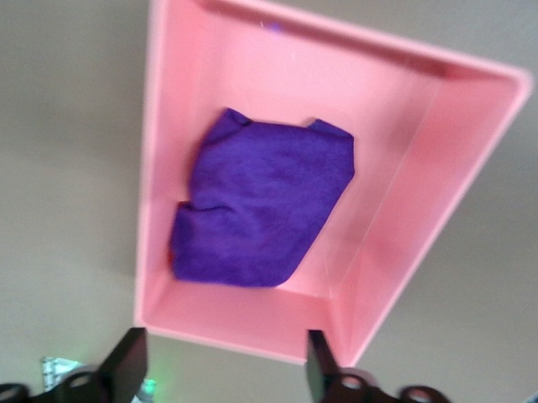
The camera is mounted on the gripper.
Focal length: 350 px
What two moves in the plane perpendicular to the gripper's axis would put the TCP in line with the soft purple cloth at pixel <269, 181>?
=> right: 3.0 cm, up: 7.3 cm
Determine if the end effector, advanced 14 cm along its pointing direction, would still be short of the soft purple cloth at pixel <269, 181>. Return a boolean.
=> true
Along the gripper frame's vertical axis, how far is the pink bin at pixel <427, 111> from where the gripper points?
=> up: 13.9 cm
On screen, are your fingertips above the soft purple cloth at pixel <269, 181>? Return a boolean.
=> false
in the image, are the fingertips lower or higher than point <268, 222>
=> lower
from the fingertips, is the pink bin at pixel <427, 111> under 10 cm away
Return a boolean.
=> false
